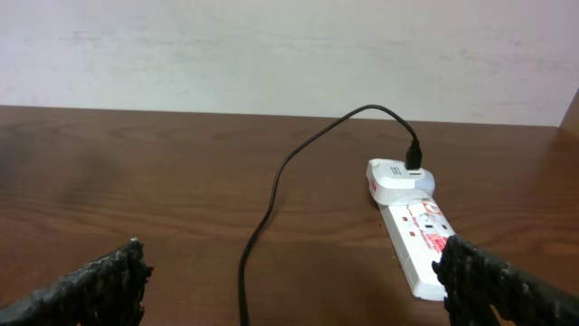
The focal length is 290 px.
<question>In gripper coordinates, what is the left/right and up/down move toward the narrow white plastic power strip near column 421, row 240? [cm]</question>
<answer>13.1 cm to the right, 11.9 cm down</answer>
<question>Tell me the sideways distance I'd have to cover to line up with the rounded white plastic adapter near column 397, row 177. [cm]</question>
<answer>12.3 cm to the right</answer>
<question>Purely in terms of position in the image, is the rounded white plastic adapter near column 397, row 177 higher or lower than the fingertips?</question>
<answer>higher</answer>
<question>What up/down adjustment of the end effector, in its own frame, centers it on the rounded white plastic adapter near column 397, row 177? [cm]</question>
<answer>8.1 cm down</answer>
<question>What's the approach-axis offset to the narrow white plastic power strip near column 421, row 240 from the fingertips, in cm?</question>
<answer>15.9 cm</answer>
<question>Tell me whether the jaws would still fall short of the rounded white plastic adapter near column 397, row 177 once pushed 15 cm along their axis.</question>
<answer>yes</answer>
